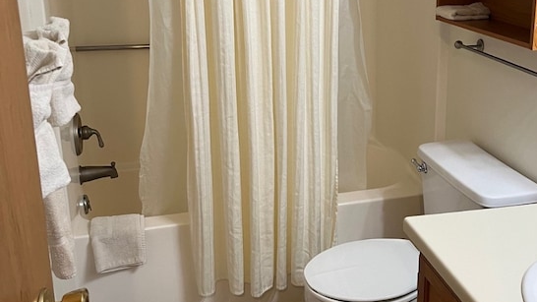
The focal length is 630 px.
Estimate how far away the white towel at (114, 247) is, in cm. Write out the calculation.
Edge pixels: (117, 215), (117, 271)
True size ≈ 20.6 cm
Apparent size = 271 - 215 = 56 px
Distance from the camera = focal length · true size / apparent size = 630 · 20.6 / 56 = 231.8 cm
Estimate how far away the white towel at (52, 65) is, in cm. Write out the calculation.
Edge pixels: (49, 20), (62, 127)
True size ≈ 28.6 cm
Apparent size = √((62 - 49)² + (127 - 20)²) = 108 px
Distance from the camera = focal length · true size / apparent size = 630 · 28.6 / 108 = 166.8 cm
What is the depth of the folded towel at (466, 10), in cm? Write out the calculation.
Edge pixels: (435, 13), (489, 10)
True size ≈ 18.4 cm
Apparent size = √((489 - 435)² + (13 - 10)²) = 54 px
Distance from the camera = focal length · true size / apparent size = 630 · 18.4 / 54 = 214.7 cm
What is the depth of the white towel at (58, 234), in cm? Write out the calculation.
Edge pixels: (55, 191), (65, 280)
True size ≈ 23.1 cm
Apparent size = √((65 - 55)² + (280 - 191)²) = 90 px
Distance from the camera = focal length · true size / apparent size = 630 · 23.1 / 90 = 161.7 cm
